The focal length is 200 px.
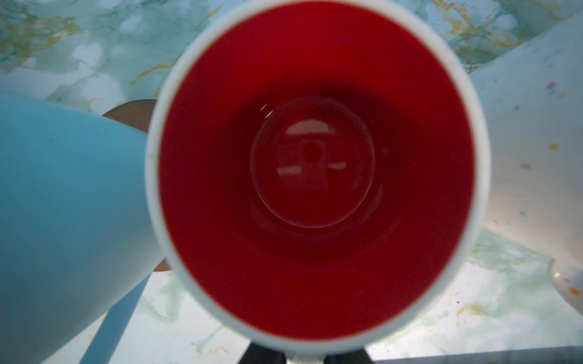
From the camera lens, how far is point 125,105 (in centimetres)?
13.7

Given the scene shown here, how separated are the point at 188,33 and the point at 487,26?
0.21 metres

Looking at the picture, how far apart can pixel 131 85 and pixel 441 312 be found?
276 millimetres

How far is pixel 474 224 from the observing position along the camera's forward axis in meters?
0.05

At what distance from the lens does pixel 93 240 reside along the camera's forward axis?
0.06 m

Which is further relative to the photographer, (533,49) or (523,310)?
(523,310)

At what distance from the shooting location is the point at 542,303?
0.15 meters

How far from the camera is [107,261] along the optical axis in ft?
0.20

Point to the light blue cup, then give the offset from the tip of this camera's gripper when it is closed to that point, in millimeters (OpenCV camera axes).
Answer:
(63, 204), offset (-59, -43, -43)

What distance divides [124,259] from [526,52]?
0.16 meters

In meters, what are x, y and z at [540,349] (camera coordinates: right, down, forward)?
(0.177, 0.128, 0.153)

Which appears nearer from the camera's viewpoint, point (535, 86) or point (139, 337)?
point (535, 86)

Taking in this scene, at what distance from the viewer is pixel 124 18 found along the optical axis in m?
0.14

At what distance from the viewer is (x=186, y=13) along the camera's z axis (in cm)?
14.4

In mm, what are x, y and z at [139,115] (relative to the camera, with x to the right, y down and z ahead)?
(-111, -34, 136)

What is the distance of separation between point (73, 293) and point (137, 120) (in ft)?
0.38

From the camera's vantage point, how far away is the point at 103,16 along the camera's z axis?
0.14 meters
